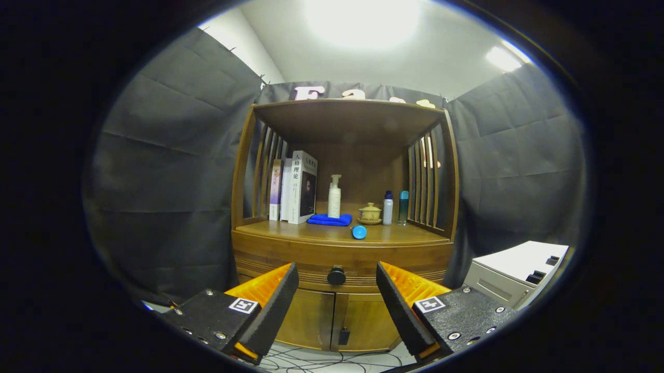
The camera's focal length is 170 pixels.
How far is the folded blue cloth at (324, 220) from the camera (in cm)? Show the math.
Physical size ≈ 14.6 cm
Endpoints: (307, 220), (351, 220)
Size in pixels = 351 − 307 = 44 px
Depth = focal length × physical size / size in pixels = 170 × 14.6 / 44 = 56.4 cm
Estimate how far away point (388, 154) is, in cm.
70.1
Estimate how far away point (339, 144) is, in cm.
71.9
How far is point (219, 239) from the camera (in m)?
0.805
